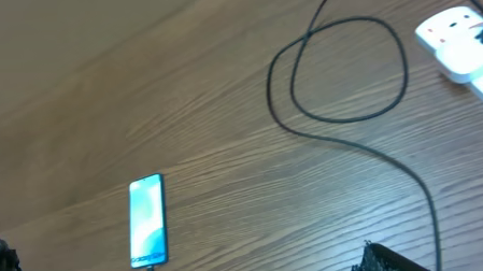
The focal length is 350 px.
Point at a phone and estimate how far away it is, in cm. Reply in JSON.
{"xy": [147, 204], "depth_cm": 63.4}
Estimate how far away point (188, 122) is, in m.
0.662
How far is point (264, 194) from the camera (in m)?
0.529
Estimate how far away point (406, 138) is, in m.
0.454
